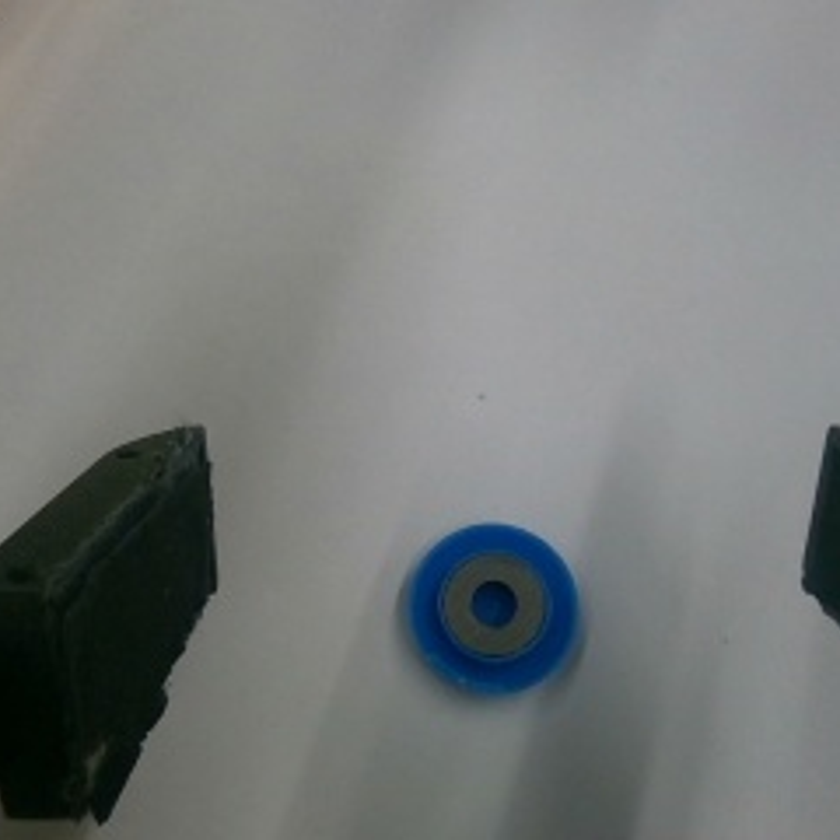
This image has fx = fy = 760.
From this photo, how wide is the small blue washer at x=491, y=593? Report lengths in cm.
2.9 cm
